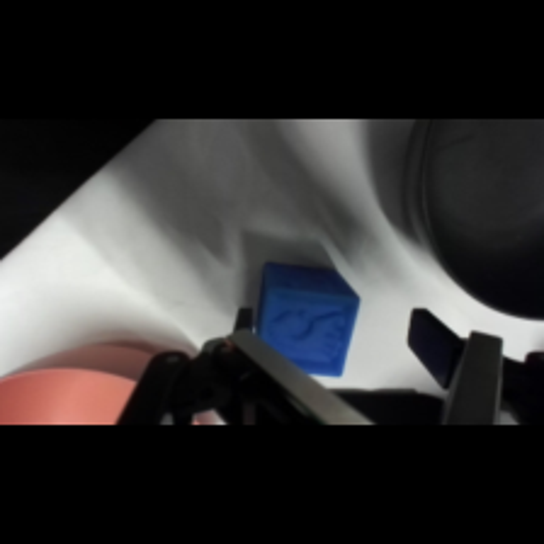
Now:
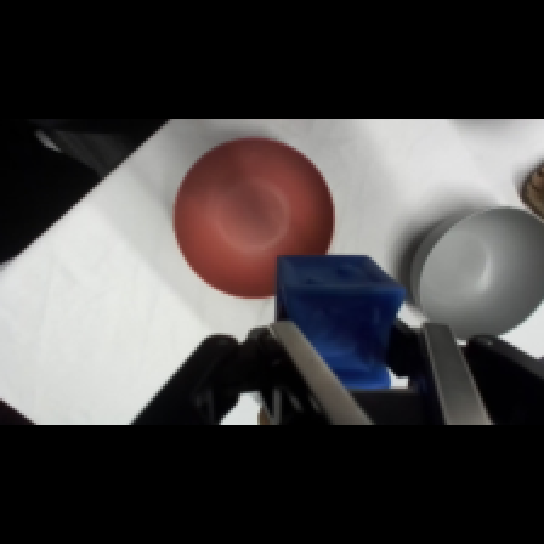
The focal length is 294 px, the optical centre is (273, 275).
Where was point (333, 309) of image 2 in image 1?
moved
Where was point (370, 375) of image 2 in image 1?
moved
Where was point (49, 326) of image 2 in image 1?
out of view
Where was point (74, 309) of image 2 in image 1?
out of view
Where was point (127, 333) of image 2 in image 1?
out of view
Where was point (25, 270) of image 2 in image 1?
out of view
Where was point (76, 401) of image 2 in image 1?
out of view
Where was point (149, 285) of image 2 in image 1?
out of view
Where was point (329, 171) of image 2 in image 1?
hidden
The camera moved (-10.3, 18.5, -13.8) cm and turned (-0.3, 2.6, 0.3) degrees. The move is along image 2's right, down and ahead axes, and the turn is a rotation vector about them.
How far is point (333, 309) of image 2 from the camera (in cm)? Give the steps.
In image 1: it moved, so can't triangulate
Depth by eye ~ 12.4 cm
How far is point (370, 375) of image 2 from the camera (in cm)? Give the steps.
In image 1: it moved, so can't triangulate
Depth by eye ~ 13.2 cm
